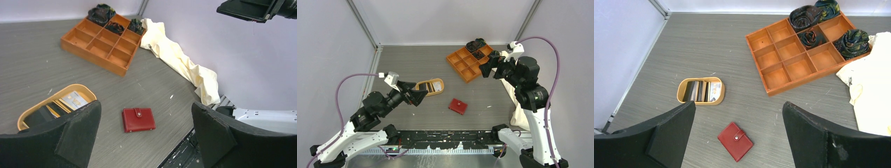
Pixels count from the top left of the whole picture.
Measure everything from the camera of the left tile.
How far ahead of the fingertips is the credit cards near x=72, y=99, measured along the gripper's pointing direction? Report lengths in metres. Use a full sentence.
The remaining forward travel before the fingers are even with the credit cards near x=72, y=99 is 0.17 metres.

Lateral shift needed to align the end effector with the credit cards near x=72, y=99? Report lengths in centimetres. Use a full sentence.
Measured left/right from the fingertips, the credit cards near x=72, y=99 sits 22 centimetres to the left.

